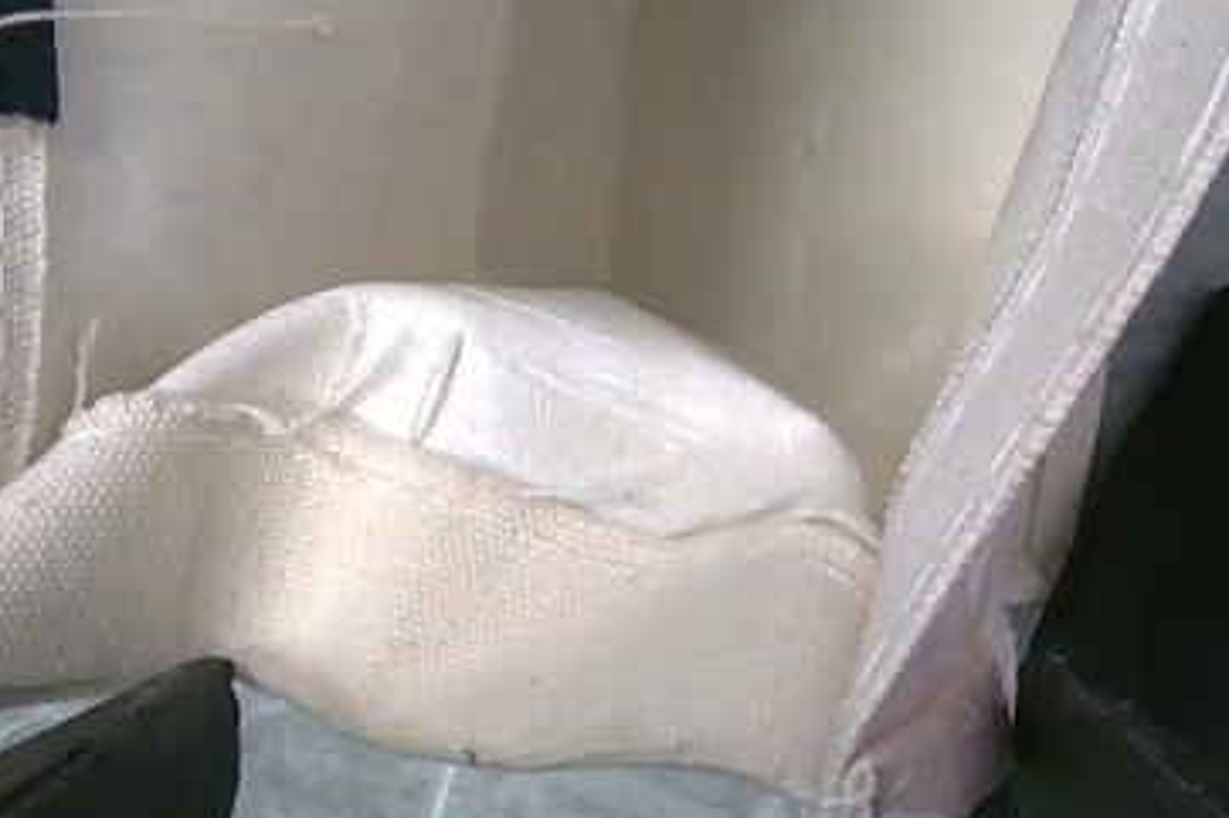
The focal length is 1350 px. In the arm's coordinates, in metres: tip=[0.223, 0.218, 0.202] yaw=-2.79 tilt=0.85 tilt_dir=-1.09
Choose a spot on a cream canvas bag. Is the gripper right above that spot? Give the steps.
Cream canvas bag: pixel (544, 324)
Going straight down, the gripper lands at: (615, 695)
Offset right in the picture ≈ -0.005 m
Offset up in the picture ≈ 0.040 m
Picture right, in the arm's axes = (cos(yaw), sin(yaw)) = (cos(-2.79), sin(-2.79)) = (-0.939, -0.344)
Picture up, in the arm's axes = (-sin(yaw), cos(yaw)) = (0.344, -0.939)
Move = offset right * picture right + offset up * picture up = -0.005 * (-0.939, -0.344) + 0.040 * (0.344, -0.939) = (0.018, -0.036) m
Goal = tip + move = (0.223, 0.218) + (0.018, -0.036) = (0.241, 0.182) m
Length of the move = sqrt(0.018^2 + (-0.036)^2) = 0.040 m
Lined up (within 0.02 m)? 0.040 >= 0.02, so no
